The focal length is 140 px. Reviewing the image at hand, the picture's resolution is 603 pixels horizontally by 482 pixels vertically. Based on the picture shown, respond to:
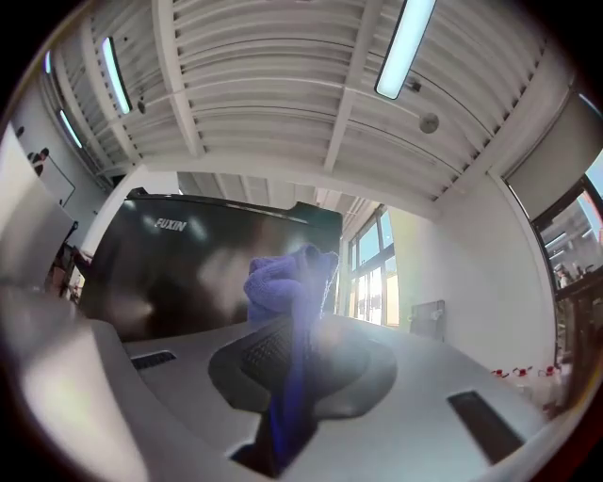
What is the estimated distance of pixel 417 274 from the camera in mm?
2105

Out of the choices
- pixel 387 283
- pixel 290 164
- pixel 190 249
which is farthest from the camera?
pixel 387 283

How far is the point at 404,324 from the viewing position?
6.640ft

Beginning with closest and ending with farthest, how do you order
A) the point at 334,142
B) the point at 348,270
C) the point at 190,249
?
the point at 190,249
the point at 334,142
the point at 348,270

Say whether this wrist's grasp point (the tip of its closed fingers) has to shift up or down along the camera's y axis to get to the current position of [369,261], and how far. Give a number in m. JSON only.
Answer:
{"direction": "down", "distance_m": 0.594}

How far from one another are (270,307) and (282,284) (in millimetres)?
20

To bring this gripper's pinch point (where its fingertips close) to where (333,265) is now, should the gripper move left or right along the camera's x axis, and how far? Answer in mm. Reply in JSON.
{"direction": "right", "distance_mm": 28}

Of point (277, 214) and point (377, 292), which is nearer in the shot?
point (277, 214)

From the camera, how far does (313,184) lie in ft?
5.96

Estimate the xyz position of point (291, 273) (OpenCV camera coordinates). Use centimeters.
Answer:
(-1.1, 2.3, 10.4)

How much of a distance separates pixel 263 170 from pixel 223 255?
191.0 centimetres

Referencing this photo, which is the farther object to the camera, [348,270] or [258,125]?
[348,270]

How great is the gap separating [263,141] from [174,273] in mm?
2044

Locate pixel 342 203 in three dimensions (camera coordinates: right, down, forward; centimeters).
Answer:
(141.8, -151.1, 539.4)

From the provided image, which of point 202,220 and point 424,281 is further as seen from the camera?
point 424,281

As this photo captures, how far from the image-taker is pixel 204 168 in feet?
5.63

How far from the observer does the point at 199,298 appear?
0.357 feet

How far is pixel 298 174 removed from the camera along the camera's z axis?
1.72m

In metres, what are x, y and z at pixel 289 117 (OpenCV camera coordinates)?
(-0.187, -1.411, 1.296)

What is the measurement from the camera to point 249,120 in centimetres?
132.9

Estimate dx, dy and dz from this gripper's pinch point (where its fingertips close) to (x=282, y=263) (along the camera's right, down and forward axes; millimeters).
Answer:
(-12, -37, 1)

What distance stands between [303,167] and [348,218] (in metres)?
4.43

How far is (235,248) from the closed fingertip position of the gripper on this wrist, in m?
0.09

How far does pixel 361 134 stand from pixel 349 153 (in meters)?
0.30

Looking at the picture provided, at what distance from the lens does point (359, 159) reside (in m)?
1.65

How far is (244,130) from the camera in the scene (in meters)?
1.45

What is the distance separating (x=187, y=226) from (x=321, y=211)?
0.16 metres
